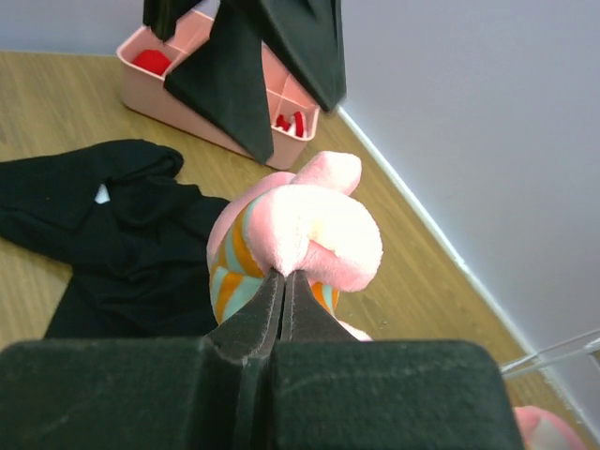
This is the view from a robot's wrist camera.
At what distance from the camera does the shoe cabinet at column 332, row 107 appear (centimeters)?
shoe cabinet not visible
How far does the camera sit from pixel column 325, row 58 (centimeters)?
14.9 centimeters
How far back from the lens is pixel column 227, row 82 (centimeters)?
22.1 centimeters
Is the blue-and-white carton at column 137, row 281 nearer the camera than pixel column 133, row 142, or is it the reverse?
no blue-and-white carton in view
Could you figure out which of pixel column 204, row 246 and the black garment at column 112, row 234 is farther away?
pixel column 204, row 246
